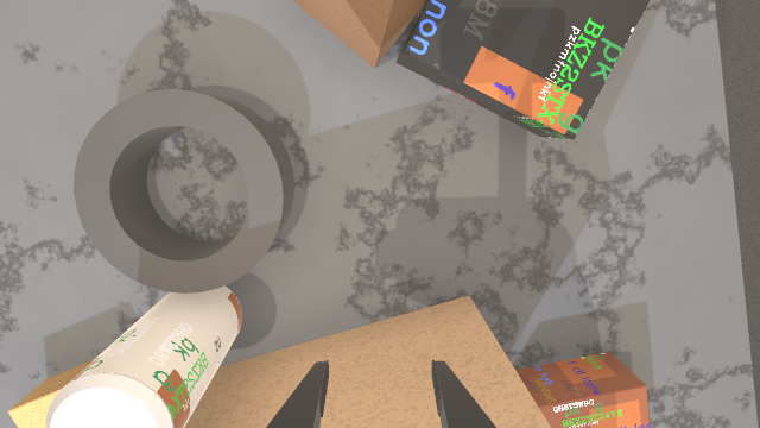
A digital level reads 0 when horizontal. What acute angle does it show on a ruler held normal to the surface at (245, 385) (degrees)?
0
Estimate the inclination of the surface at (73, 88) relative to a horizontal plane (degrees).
0
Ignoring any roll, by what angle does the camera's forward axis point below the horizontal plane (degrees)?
79
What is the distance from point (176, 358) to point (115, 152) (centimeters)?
11.7
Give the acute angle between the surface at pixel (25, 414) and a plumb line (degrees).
90
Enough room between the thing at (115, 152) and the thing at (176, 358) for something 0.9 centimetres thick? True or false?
false
